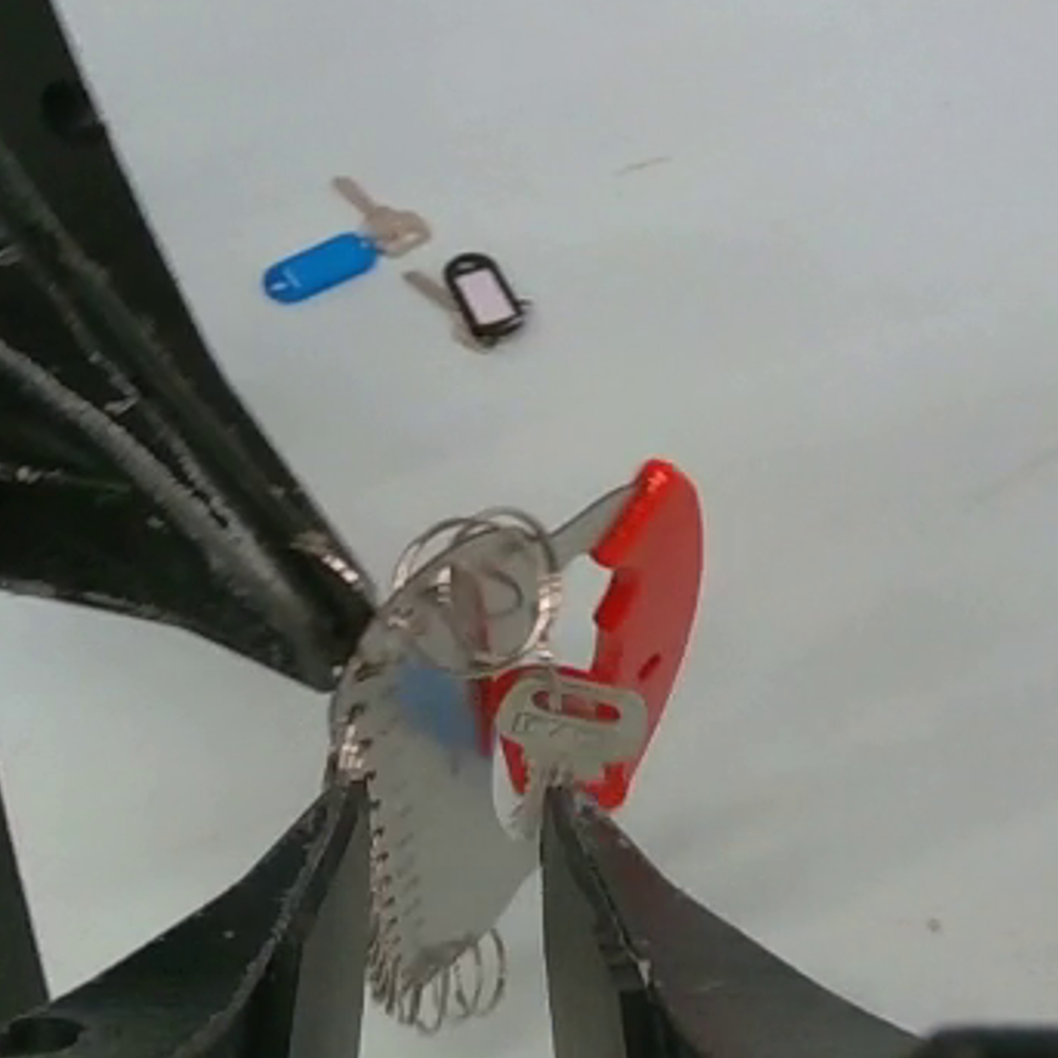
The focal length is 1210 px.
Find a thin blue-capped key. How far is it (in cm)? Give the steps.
Location: (337, 260)
Edges: (266, 292), (373, 244)
Apparent span = √((373 - 266)² + (292 - 244)²) = 117 px
Real span ≈ 4.8 cm
Distance = focal length · real span / apparent span = 1210 · 4.8 / 117 = 49.6 cm
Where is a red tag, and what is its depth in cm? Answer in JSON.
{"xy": [652, 547], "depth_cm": 21.3}
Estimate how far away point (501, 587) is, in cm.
18.0
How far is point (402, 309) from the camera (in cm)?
47.0
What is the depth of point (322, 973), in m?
0.102
